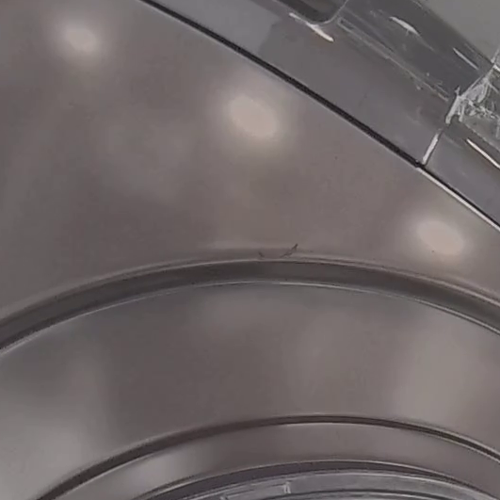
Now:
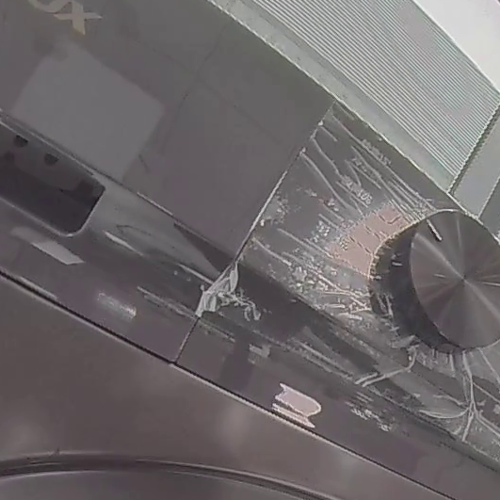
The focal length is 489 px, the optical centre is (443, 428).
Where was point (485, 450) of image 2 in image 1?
out of view
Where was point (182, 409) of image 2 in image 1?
[425, 218]
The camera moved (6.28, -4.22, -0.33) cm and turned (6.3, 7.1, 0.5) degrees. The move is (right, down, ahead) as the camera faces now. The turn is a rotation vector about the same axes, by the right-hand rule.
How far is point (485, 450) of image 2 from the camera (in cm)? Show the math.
Same point in image 1: out of view, so can't triangulate
Depth ≈ 23.0 cm
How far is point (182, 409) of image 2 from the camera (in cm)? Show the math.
Same point in image 1: (425, 218)
Lens distortion: too large to triangulate
Depth ≈ 15.1 cm
